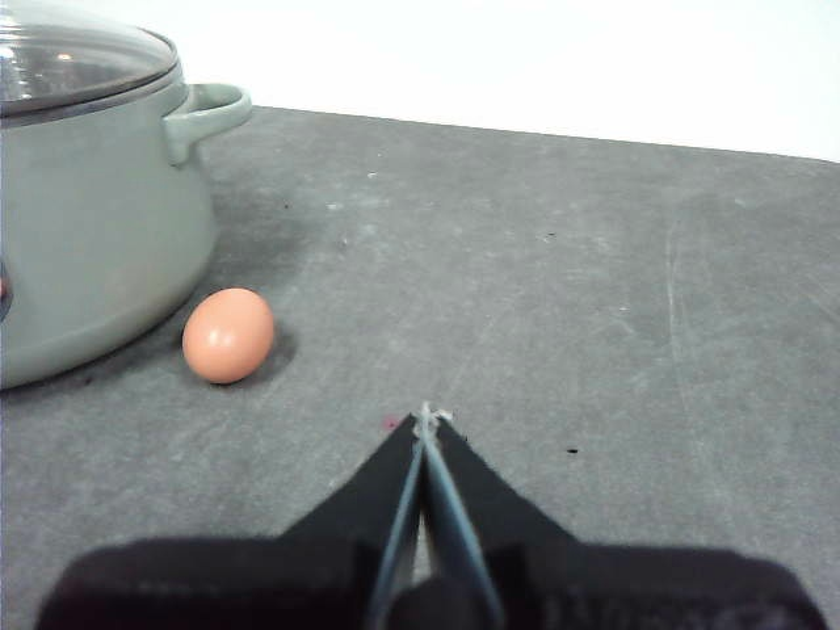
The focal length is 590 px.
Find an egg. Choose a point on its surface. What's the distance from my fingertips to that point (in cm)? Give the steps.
Where the fingertips would meet: at (430, 427), depth ~ 13.4 cm
Egg: at (229, 331), depth ~ 29.3 cm
Forward = object depth - fingertip depth = 29.3 - 13.4 = 15.9 cm
Right of the fingertips ~ -10.0 cm
Down from the fingertips ~ -1.7 cm
Total distance = sqrt(forward**2 + right**2 + down**2) = sqrt(15.9**2 + (-10.0)**2 + (-1.7)**2) = 18.9 cm
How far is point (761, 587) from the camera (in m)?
0.054
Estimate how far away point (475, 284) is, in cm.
41.2
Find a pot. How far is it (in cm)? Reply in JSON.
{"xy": [109, 223], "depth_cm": 27.5}
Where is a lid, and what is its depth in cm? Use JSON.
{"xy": [66, 55], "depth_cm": 37.5}
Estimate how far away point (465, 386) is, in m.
0.320
